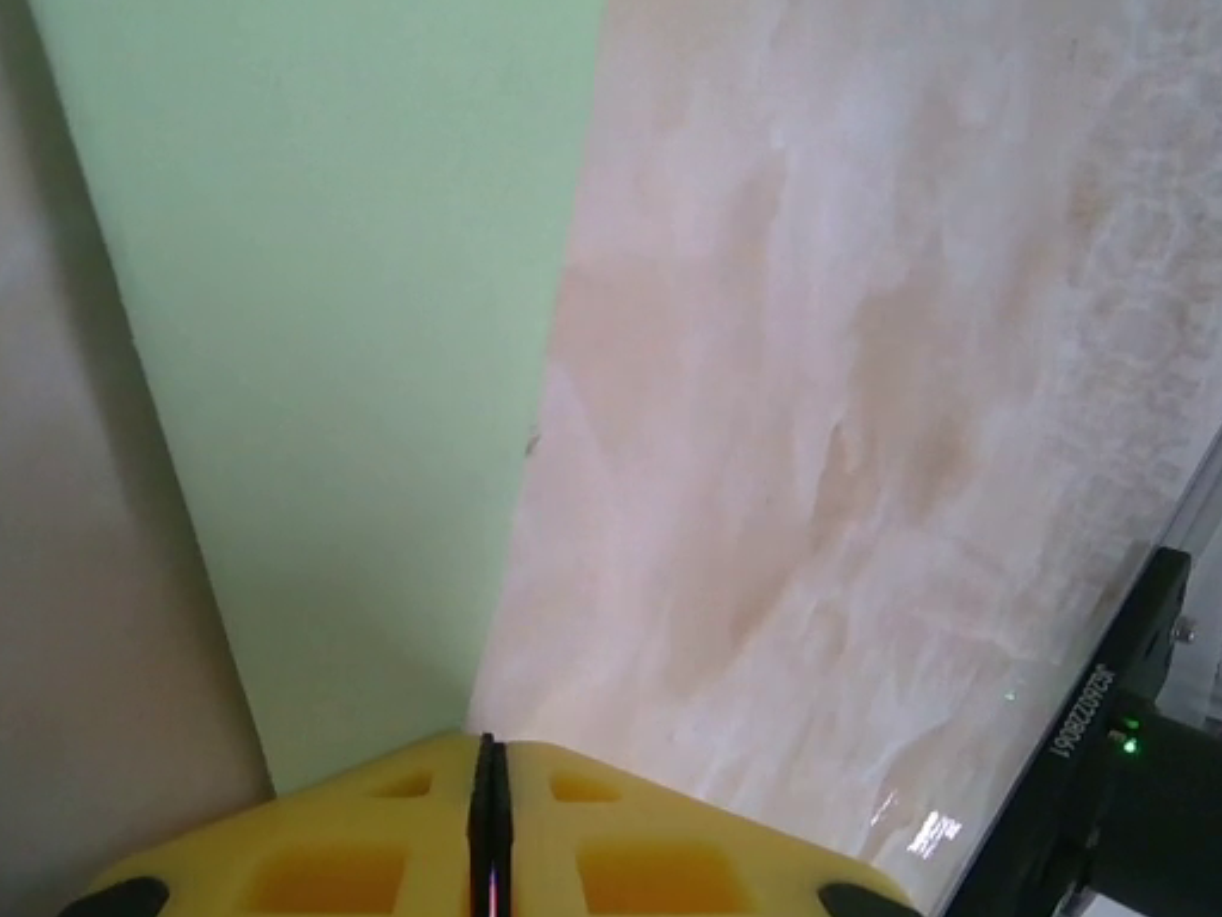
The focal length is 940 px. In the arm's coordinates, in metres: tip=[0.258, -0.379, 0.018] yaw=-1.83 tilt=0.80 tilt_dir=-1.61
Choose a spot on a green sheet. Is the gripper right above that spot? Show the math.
Green sheet: at (325, 63)
Going straight down, the gripper lands at: (465, 768)
Offset right in the picture ≈ -0.015 m
Offset up in the picture ≈ 0.066 m
Picture right, in the arm's axes = (cos(yaw), sin(yaw)) = (cos(-1.83), sin(-1.83)) = (-0.256, -0.967)
Picture up, in the arm's axes = (-sin(yaw), cos(yaw)) = (0.967, -0.256)
Move = offset right × picture right + offset up × picture up = -0.015 × (-0.256, -0.967) + 0.066 × (0.967, -0.256) = (0.068, -0.002) m
Goal = tip + move = (0.258, -0.379) + (0.068, -0.002) = (0.326, -0.381) m
Length of the move = √(0.068² + (-0.002)²) = 0.068 m
Lined up (within 0.02 m)? 0.068 ≥ 0.02, so no
